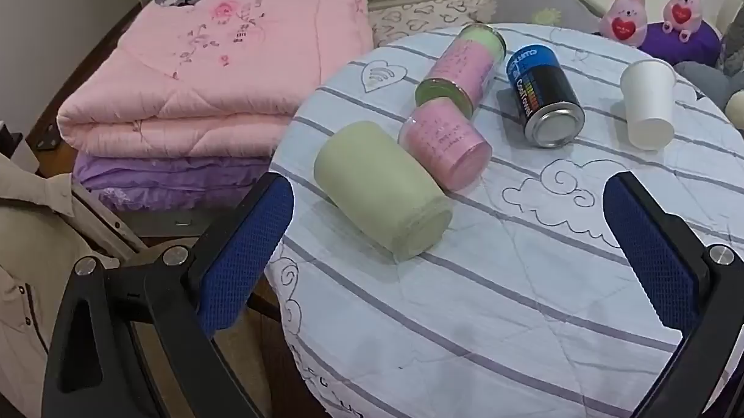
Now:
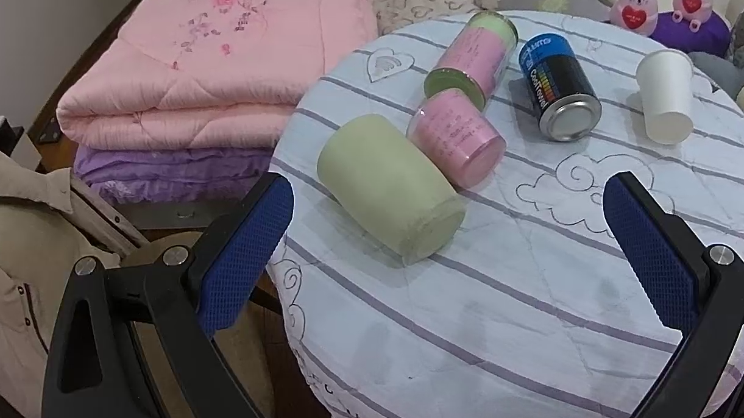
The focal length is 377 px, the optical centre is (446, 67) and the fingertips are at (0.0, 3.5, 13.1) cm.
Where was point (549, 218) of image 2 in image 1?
[533, 220]
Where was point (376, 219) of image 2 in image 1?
[369, 219]
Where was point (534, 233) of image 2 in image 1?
[519, 233]
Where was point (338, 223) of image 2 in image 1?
[334, 224]
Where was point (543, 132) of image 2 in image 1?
[529, 139]
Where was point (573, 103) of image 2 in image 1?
[556, 111]
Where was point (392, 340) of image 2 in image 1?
[385, 333]
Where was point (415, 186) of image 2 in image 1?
[406, 188]
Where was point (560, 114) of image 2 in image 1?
[544, 121]
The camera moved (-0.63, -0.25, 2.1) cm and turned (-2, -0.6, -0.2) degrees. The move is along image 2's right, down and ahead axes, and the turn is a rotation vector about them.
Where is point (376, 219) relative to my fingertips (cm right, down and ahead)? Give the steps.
In image 1: (369, 219)
Lens distortion: too large to triangulate
Depth: about 24.4 cm
Right of the camera: about -4.9 cm
Down from the camera: about 10.6 cm
Offset = (right, down, depth) - fingertips = (-4.9, 10.6, 24.4) - (0.0, 3.5, 13.1) = (-4.9, 7.1, 11.3) cm
Between the fingers? no
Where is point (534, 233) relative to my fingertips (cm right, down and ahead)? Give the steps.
In image 1: (519, 233)
Lens distortion: large, but it mostly cancels out here
With the camera's turn undone = (519, 233) rotated by (2, 0.6, 0.2) degrees = (521, 218)
Disparity in y = 218 - 233 = -15 px
Pixels from centre = 218 - 67 = 151 px
Depth = (focal length * move down - pixels from centre * move ahead) / disparity = (377 * (-0.25) - 151 * 2.1) / (-15) = (-94.25 - 317.1) / (-15) = -411.35 / (-15) = 27.4 cm
Right of the camera: about 7.1 cm
Down from the camera: about 13.2 cm
Offset = (right, down, depth) - fingertips = (7.1, 13.2, 27.4) - (0.0, 3.5, 13.1) = (7.1, 9.7, 14.3) cm
Between the fingers? no
